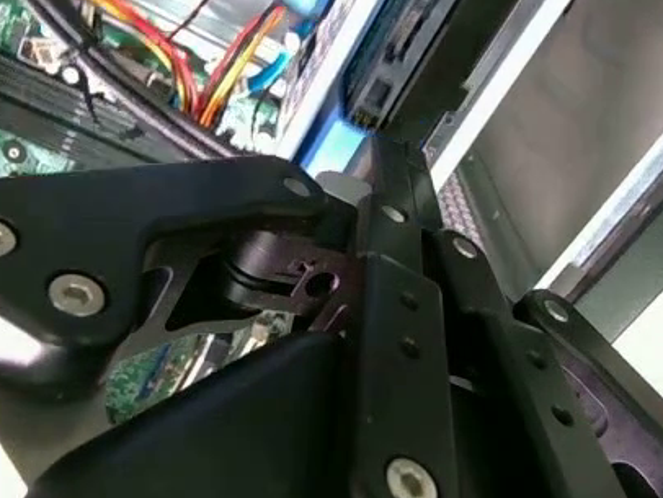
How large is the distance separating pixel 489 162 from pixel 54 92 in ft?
0.664

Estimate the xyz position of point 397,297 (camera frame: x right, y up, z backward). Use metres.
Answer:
(0.009, -0.007, -0.093)

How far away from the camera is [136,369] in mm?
395

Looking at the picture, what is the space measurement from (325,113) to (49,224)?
103 millimetres

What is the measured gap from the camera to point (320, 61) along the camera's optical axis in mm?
173

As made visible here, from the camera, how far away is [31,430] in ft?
0.224

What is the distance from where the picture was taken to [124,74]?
23.4 centimetres

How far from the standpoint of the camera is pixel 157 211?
0.091 meters

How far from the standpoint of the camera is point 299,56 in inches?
8.90

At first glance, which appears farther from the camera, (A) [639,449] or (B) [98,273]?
(A) [639,449]

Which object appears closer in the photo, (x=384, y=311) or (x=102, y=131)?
(x=384, y=311)

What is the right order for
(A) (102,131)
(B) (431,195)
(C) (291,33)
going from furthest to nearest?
(A) (102,131) > (C) (291,33) > (B) (431,195)

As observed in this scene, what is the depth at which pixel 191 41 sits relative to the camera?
30.0cm

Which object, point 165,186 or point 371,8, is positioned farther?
point 371,8

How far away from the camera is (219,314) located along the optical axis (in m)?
0.111

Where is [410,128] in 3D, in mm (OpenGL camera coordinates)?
(20, 31, -165)

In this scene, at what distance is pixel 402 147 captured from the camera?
152mm

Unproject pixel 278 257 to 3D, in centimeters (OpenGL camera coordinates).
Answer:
(-0.9, -0.1, -11.1)

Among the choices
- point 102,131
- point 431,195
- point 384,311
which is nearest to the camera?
point 384,311

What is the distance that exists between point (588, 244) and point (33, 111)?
0.253 metres

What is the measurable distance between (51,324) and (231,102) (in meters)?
0.196

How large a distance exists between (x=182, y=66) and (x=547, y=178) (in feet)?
0.466
